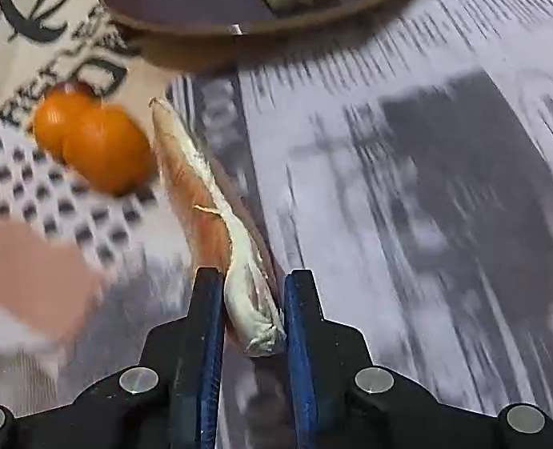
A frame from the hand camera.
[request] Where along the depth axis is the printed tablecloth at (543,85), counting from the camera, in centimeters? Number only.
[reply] 18.9
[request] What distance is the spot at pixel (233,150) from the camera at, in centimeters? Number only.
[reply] 20.3
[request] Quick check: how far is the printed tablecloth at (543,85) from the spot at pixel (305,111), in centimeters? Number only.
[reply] 10.8
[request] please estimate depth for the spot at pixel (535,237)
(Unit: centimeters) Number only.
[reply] 15.9
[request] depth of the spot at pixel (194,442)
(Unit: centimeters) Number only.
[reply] 6.9
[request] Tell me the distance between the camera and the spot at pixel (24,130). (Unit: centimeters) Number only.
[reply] 23.9
